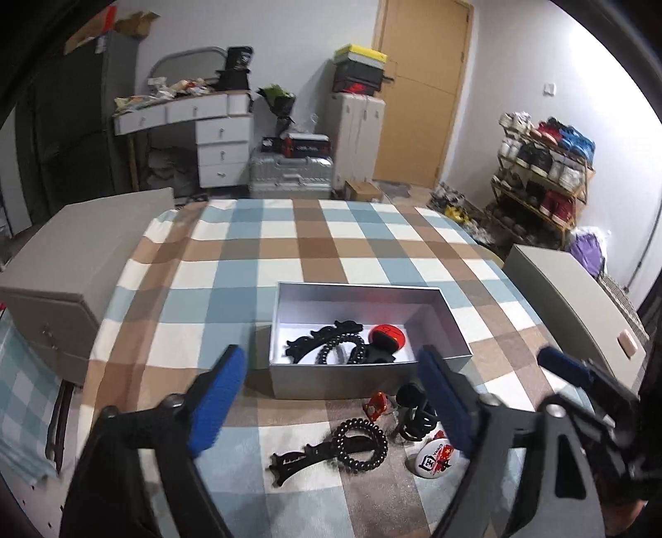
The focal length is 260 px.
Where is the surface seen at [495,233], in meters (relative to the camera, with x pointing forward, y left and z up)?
(1.473, -1.125, 0.343)

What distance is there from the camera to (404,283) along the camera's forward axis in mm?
378

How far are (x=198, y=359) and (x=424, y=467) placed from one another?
24.4 centimetres

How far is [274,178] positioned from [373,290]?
1.24 meters

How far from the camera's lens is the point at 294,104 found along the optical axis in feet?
5.18

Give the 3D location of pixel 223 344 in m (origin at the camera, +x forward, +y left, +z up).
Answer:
(0.256, 0.119, -0.067)

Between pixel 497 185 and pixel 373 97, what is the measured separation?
100.4cm

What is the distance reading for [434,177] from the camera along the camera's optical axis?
2.22 meters

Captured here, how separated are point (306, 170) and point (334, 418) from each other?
132.6 cm

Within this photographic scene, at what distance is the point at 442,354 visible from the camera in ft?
0.82

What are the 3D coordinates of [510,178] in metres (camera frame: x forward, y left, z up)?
(1.225, -1.137, 0.660)

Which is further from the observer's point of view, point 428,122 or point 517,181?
point 428,122

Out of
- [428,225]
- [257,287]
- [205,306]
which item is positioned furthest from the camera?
[428,225]

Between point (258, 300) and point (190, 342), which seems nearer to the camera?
point (190, 342)

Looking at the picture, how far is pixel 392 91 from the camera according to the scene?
1.61 m

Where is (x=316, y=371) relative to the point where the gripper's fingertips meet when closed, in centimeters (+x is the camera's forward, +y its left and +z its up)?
(5.7, 1.1, -3.4)

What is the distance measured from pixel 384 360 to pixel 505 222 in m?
1.59

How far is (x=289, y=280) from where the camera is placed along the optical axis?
351 millimetres

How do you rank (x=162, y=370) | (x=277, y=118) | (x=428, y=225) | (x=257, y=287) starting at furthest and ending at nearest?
(x=277, y=118), (x=428, y=225), (x=257, y=287), (x=162, y=370)

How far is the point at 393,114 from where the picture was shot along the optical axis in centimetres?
176.3

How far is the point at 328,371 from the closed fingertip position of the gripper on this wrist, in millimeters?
67

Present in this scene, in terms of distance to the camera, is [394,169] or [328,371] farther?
[394,169]

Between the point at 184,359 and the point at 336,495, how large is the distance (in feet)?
0.66

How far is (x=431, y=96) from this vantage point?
1.66 meters

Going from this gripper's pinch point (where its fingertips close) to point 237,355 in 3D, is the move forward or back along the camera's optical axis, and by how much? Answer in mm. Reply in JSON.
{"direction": "back", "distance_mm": 30}

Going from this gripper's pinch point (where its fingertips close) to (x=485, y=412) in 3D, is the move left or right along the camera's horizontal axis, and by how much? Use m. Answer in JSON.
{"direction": "right", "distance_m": 0.049}

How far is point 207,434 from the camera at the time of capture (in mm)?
63
